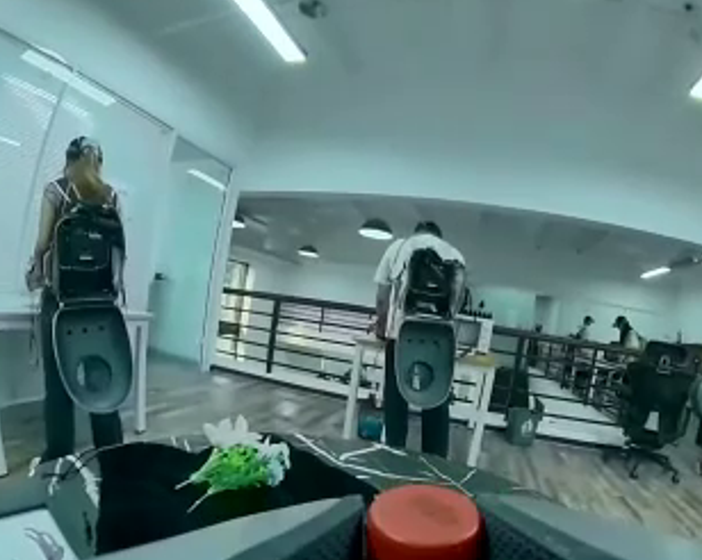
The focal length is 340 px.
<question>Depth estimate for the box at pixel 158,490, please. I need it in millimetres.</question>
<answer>It's 315 millimetres away.</answer>
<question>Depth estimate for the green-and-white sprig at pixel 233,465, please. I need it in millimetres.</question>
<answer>It's 394 millimetres away.</answer>
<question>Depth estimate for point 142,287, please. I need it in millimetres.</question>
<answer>It's 2984 millimetres away.</answer>
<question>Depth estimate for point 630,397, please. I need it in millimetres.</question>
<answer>It's 1925 millimetres away.</answer>
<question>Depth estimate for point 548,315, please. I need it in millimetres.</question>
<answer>It's 4346 millimetres away.</answer>
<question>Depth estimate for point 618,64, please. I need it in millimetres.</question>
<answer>It's 2454 millimetres away.</answer>
